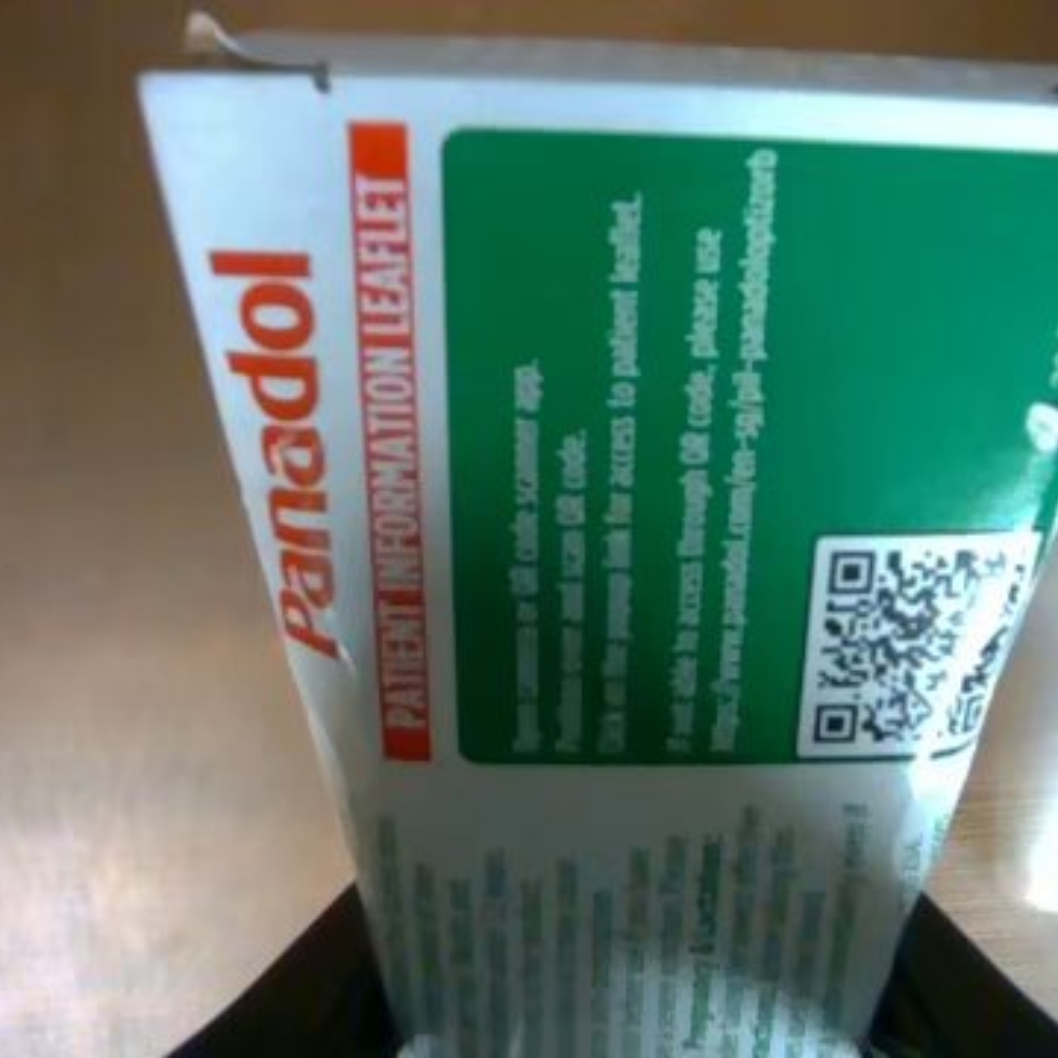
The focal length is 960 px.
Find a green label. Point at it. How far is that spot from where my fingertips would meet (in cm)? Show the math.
Where the fingertips would meet: at (633, 869), depth ≈ 9.5 cm
Green label: at (777, 324), depth ≈ 5.0 cm
Forward = object depth - fingertip depth = 5.0 - 9.5 = -4.5 cm
Right of the fingertips ≈ 0.8 cm
Down from the fingertips ≈ -4.4 cm
Straight-line distance = √(forward² + right² + down²) = √((-4.5)² + 0.8² + (-4.4)²) = 6.3 cm
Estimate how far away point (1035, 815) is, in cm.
21.7
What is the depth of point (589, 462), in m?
0.052
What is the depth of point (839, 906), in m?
0.065
